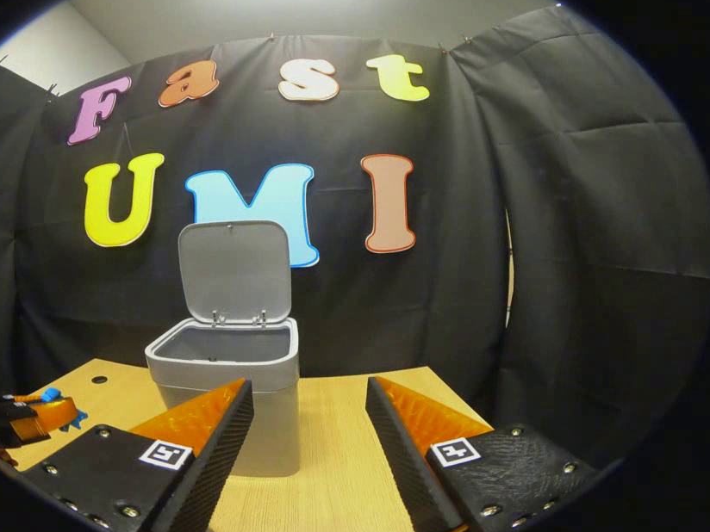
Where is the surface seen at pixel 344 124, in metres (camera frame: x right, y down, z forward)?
(-0.015, -0.449, 0.677)

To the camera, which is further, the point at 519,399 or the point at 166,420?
the point at 519,399

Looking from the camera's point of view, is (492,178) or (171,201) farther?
(492,178)

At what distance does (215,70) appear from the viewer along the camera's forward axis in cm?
59.4

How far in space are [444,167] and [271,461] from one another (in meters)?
0.865

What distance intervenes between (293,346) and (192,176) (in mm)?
587

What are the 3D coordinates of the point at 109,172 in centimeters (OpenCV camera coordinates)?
(-72.1, -33.2, 53.4)

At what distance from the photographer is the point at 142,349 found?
63.2 cm

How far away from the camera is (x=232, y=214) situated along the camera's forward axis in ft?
2.042

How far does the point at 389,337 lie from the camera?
0.793m

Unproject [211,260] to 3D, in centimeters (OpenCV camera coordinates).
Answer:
(-22.9, -1.0, 39.9)

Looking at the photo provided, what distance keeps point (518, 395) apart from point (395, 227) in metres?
0.665

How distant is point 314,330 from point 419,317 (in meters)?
0.314

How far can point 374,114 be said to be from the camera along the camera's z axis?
69.2 centimetres

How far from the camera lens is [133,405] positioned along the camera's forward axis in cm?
42.4

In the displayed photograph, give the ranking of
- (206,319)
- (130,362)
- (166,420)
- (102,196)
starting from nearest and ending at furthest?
(166,420) → (206,319) → (102,196) → (130,362)

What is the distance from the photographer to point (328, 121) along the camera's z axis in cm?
66.9

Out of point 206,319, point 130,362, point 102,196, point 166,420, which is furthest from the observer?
point 130,362

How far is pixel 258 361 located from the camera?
448 millimetres

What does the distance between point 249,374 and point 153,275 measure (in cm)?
56.6

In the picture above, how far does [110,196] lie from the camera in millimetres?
546

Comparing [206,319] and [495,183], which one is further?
[495,183]

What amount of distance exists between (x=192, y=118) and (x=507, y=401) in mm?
1329
